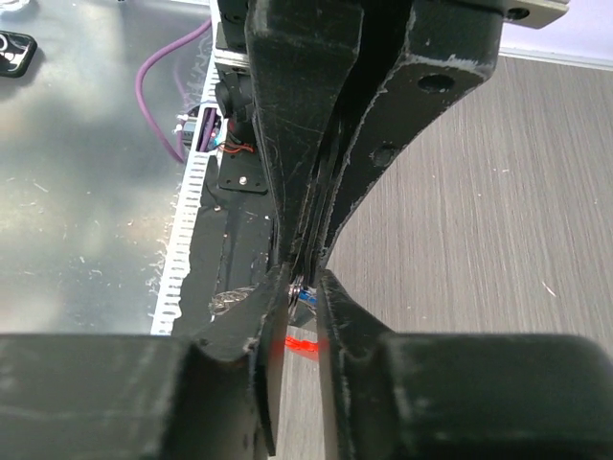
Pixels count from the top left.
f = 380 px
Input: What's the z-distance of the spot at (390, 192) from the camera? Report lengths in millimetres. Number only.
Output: 539
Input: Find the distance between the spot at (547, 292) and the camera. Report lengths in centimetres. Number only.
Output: 50.3
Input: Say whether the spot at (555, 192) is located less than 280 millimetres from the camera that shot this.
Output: no
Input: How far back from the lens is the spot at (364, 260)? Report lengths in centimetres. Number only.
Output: 49.7
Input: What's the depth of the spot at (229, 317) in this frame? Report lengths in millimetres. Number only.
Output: 91
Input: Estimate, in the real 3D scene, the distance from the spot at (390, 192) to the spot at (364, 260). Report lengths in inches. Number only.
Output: 4.4
